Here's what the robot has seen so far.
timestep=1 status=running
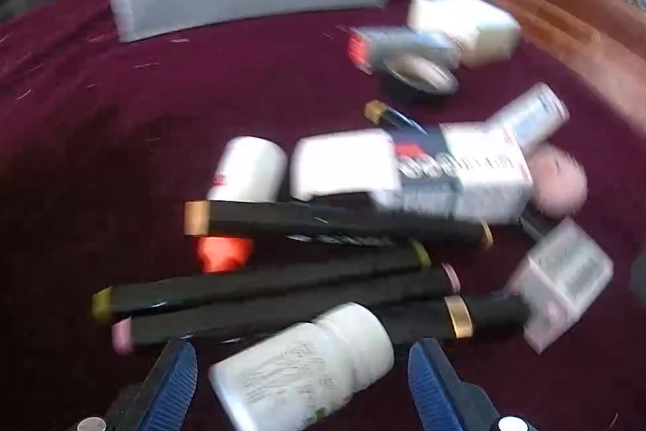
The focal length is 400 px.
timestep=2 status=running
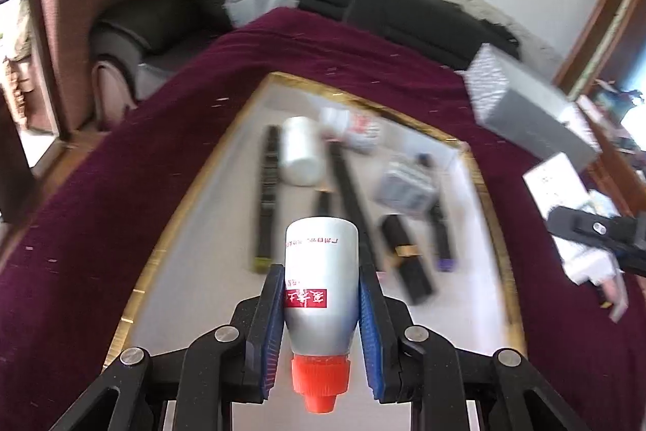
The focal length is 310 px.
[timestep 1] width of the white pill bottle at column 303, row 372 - 1.2 inches.
